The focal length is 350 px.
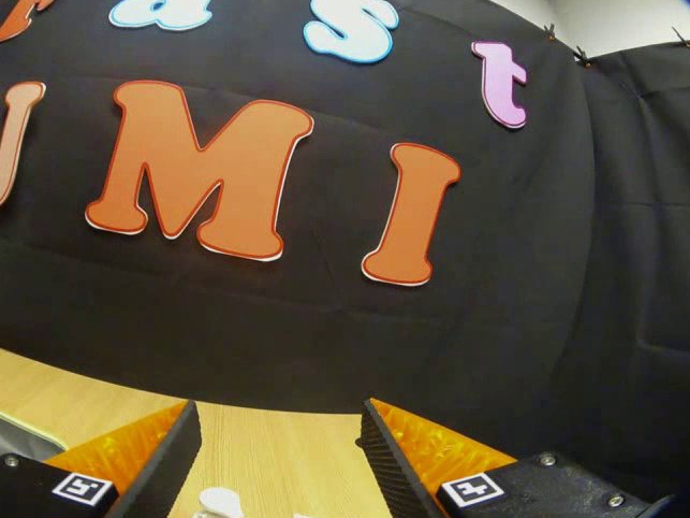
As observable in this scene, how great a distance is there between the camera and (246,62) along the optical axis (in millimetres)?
523

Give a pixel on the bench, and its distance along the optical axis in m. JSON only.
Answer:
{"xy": [275, 444], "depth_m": 0.560}

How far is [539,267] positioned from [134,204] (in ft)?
3.057

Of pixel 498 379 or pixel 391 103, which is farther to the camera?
pixel 498 379

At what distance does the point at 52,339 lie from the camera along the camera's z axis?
49.2 centimetres

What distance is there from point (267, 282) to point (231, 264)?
0.074 m

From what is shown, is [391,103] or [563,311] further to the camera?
[563,311]

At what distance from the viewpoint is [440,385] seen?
2.550 ft

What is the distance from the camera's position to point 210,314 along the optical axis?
23.02 inches

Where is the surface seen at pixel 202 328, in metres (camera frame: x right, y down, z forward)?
(-0.260, 0.148, 0.587)

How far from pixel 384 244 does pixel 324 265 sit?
0.414 feet

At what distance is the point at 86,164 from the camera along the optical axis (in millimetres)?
459

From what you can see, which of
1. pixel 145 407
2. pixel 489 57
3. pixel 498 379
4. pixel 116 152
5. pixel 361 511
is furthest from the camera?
pixel 498 379

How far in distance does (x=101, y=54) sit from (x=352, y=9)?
534 mm

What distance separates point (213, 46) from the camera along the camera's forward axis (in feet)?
1.638

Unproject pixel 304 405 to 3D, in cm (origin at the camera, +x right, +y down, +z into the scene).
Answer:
(-7.8, 37.0, 70.3)

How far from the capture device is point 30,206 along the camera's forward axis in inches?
16.87

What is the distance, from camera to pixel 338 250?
63.1 centimetres
